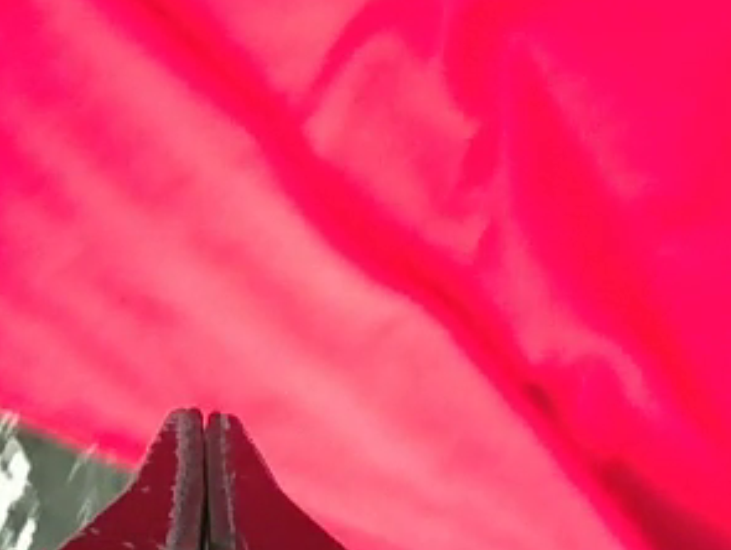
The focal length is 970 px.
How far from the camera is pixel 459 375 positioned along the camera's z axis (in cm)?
31.3

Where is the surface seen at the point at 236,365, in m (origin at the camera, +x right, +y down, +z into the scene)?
(-0.045, 0.032, 0.337)

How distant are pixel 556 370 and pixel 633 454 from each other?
3.6 centimetres

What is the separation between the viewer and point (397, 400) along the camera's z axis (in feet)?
1.07

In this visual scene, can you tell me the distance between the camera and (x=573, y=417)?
0.31 metres

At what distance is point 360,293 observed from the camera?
314 mm

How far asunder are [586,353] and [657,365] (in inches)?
0.79

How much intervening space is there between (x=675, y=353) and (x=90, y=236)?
0.19 m

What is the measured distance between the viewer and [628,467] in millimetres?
313

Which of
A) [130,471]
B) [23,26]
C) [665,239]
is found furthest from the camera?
[130,471]

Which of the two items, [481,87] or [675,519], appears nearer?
[481,87]

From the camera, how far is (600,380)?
304 mm

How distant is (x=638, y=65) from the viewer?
275 mm

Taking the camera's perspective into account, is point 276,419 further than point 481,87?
Yes

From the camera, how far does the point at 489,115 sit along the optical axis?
29.0 cm

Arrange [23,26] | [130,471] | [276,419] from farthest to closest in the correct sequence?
[130,471] → [276,419] → [23,26]

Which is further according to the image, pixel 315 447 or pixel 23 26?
pixel 315 447

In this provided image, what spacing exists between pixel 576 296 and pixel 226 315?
0.375ft

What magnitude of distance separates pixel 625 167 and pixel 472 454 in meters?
0.10

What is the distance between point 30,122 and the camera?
325mm

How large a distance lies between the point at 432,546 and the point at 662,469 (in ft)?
0.28

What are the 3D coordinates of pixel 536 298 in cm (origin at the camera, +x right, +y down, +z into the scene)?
(5.0, 0.7, 30.1)

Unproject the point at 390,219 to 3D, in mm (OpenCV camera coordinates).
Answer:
(7, -17, 305)
